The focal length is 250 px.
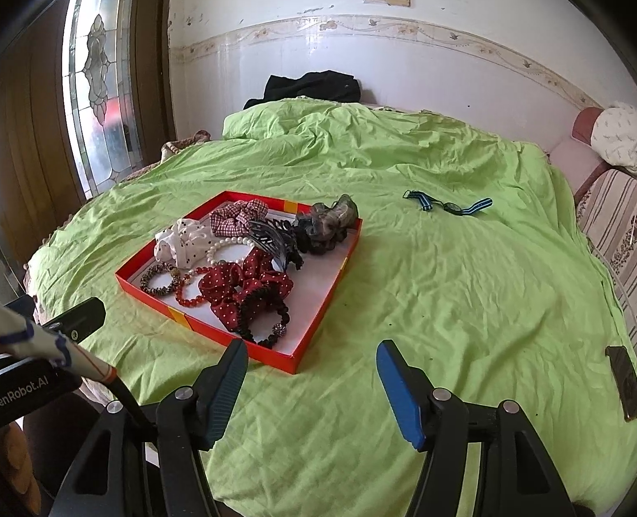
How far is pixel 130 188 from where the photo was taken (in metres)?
0.506

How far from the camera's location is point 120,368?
174 mm

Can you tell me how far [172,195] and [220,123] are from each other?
0.823 m

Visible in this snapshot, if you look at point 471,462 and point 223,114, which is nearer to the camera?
point 471,462

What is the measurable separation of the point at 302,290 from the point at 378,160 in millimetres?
473

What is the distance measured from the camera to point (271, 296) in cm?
23.6

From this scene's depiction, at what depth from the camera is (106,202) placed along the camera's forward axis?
1.473 ft

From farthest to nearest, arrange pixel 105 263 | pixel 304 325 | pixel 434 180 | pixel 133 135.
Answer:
pixel 133 135
pixel 434 180
pixel 105 263
pixel 304 325

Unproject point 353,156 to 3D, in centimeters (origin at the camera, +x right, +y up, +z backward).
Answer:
(9.4, 27.2, -63.1)

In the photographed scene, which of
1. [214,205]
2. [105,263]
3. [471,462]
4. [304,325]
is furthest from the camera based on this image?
[214,205]

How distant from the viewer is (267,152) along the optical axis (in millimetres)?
624

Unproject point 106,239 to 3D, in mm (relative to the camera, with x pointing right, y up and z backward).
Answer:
(-379, 44, -336)

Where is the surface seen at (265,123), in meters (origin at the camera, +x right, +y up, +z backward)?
(-0.160, 0.423, -0.698)

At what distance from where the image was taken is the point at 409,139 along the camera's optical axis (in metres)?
0.576

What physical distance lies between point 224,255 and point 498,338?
37.2 cm

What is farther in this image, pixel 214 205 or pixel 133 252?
pixel 214 205

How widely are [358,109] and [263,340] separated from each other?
2.208 ft

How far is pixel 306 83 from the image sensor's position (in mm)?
719

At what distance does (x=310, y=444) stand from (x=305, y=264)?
21.7cm

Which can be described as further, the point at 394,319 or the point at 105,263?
the point at 105,263

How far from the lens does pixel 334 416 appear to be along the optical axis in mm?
176

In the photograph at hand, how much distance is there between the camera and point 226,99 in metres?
0.975

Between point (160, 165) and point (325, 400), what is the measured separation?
75.0 centimetres
